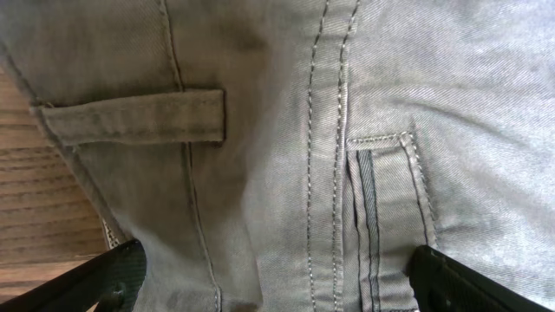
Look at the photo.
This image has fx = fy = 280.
Pulling the grey cloth located at 382,156 toward the side edge of the photo it's closest to: left or right?
Right.
Is it false that the grey cloth located at 382,156 sits right of the photo's centre?
No.
Which half of the photo should I crop off to remove the welt pocket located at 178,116, right or left?
Left.
